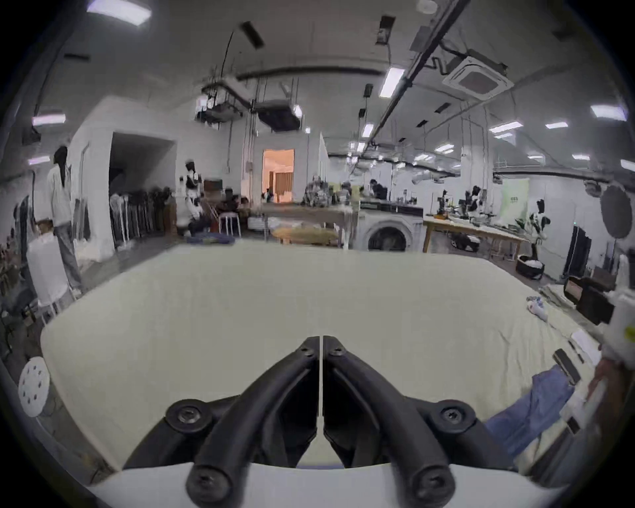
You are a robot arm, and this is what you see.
The distance from the camera to pixel column 276, row 139 is 5645mm.
Relative to the camera, pixel column 166, row 266 sits at a depth of 611mm.
The distance from the camera to pixel column 358, row 299 is 556mm.
